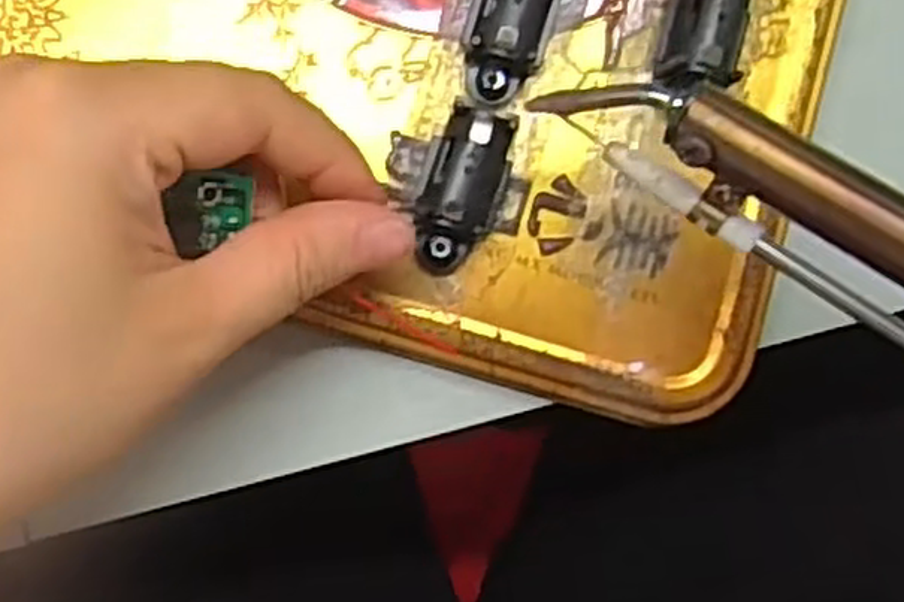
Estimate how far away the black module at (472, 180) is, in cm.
22.5
